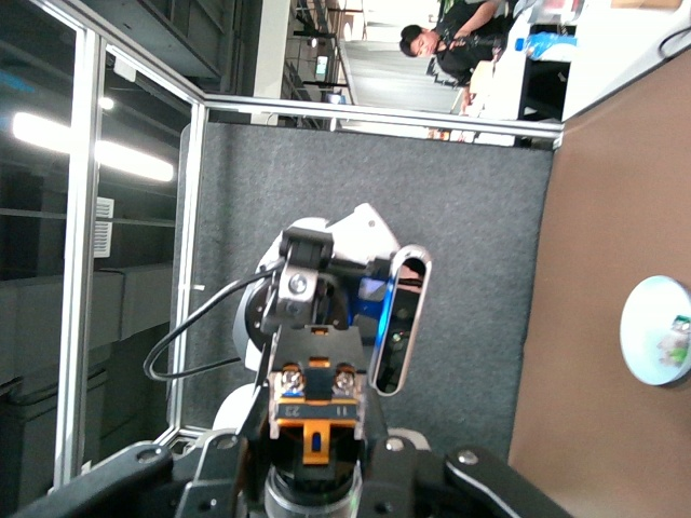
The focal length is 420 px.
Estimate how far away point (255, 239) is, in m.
1.531
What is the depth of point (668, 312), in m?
0.687
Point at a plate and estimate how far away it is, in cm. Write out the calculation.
Pixel: (655, 315)
Opposite edges: (655, 276), (655, 384)
Size in the image = 384 - 276 = 108 px
True size ≈ 18.4 cm
Distance = focal length × true size / size in the image = 420 × 18.4 / 108 = 71.6 cm
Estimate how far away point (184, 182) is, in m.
1.443
